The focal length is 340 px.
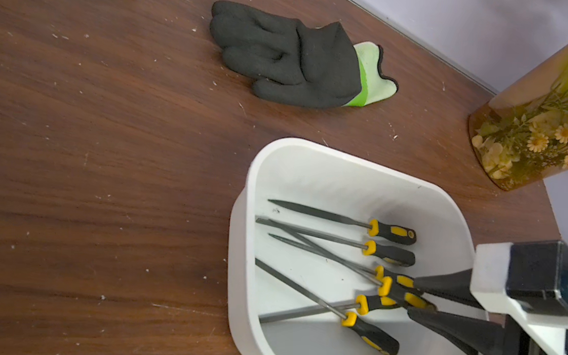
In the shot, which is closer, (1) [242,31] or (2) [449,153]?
(1) [242,31]

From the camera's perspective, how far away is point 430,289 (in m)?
0.273

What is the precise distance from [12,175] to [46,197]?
0.84 inches

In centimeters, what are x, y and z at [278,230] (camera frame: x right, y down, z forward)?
(-0.4, 4.5, 29.9)

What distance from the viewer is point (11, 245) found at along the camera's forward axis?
0.210m

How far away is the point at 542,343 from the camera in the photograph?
7.56 inches

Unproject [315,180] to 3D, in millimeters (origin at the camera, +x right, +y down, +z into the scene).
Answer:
(29, 4, 304)

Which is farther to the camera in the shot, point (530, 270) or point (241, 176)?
point (241, 176)

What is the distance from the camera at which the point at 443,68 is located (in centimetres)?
59.3

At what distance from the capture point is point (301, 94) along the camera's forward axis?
1.182ft

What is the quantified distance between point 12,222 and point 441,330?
30.2 cm

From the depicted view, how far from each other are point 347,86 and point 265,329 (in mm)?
268

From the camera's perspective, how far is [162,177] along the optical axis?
0.271 metres

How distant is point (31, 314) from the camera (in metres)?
0.200

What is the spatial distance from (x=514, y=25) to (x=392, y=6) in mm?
219

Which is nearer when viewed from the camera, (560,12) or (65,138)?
(65,138)

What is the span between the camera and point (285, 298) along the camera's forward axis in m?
0.277

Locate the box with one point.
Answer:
(241,288)
